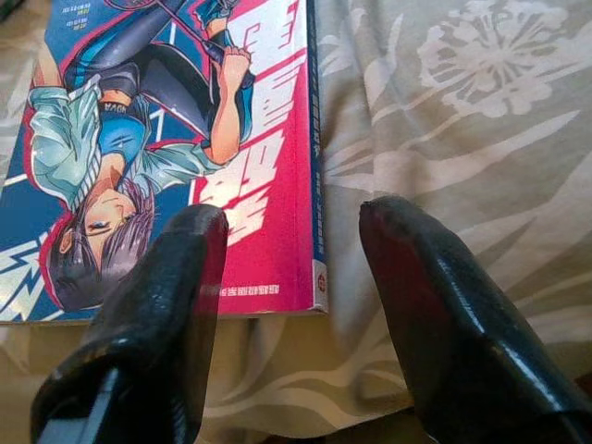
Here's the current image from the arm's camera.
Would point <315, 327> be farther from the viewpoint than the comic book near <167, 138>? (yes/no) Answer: No
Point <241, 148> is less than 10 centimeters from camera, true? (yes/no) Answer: No
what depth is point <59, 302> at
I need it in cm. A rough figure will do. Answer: The depth is 15 centimeters.
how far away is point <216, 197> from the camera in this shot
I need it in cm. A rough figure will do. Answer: It's about 15 centimeters away.
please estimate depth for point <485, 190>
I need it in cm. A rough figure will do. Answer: The depth is 13 centimeters.
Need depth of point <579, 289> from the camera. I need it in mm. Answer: Roughly 130 millimeters.
